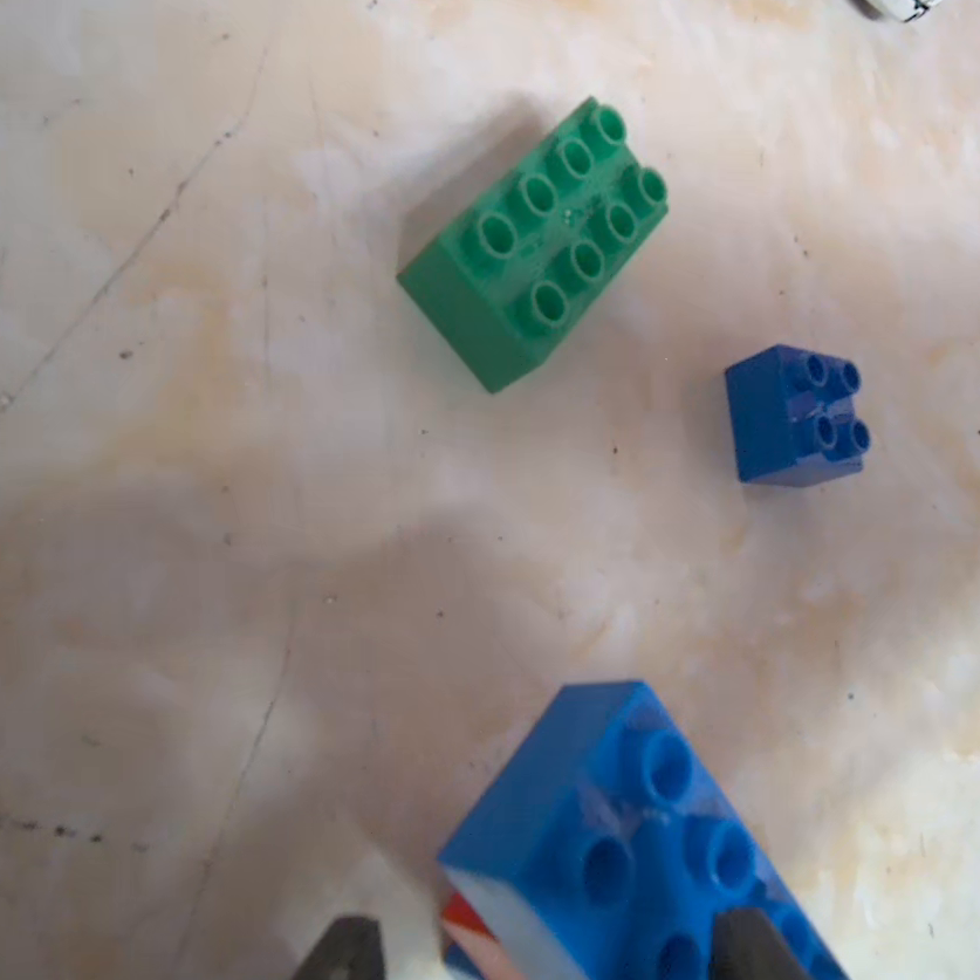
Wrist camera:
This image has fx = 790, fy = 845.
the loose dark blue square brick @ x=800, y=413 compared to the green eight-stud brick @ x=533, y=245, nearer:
The green eight-stud brick
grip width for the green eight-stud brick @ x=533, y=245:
30 mm
